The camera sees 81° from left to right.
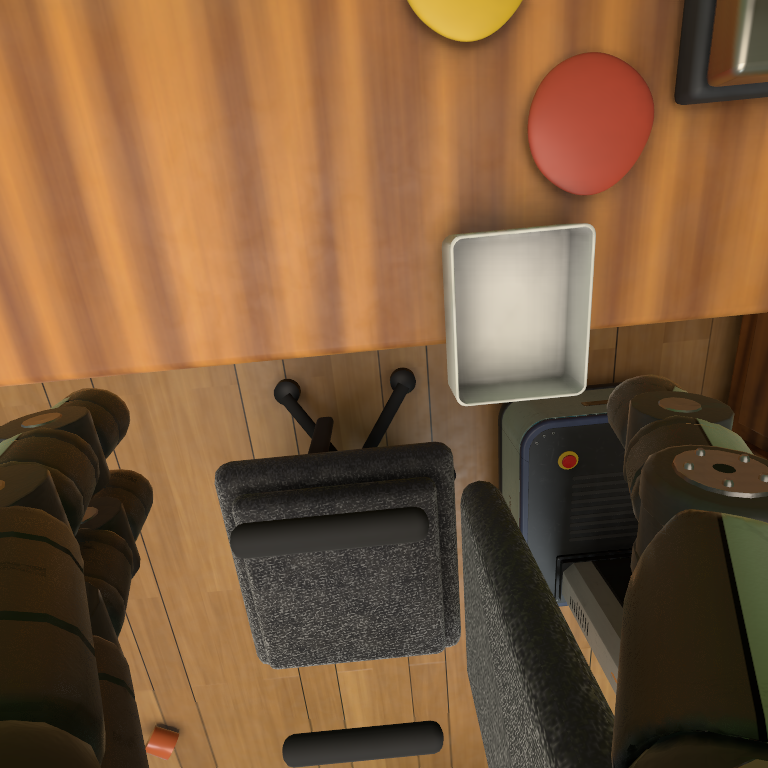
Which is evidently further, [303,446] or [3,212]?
[303,446]

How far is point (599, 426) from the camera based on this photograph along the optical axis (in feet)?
3.319

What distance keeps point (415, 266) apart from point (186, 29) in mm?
259

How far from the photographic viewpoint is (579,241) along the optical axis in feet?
1.274

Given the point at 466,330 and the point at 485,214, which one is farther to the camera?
the point at 466,330

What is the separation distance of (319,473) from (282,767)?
1.661 m

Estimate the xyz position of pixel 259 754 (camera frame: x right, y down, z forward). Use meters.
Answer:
(-0.477, 1.420, 1.709)

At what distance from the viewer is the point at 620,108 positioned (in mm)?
366

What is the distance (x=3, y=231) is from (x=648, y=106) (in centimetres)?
56.5

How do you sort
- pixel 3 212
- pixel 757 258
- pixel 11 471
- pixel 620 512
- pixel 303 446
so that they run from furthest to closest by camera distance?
pixel 303 446, pixel 620 512, pixel 757 258, pixel 3 212, pixel 11 471

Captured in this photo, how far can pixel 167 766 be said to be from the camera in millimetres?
1714

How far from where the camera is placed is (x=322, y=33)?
35.5 centimetres

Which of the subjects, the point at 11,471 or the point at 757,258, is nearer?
the point at 11,471

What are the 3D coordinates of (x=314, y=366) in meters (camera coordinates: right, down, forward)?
(-0.189, -0.048, 1.213)

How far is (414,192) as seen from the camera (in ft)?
1.297

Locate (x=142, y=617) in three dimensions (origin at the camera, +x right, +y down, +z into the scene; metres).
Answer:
(-0.799, 0.772, 1.475)

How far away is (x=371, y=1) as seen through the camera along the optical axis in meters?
0.349

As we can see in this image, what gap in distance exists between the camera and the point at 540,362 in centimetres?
44.8

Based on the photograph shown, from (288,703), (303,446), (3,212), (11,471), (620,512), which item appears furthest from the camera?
(288,703)

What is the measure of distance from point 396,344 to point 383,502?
406mm

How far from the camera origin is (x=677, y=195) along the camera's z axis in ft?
1.323

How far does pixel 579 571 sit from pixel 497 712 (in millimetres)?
610

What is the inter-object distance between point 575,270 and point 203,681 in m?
1.836
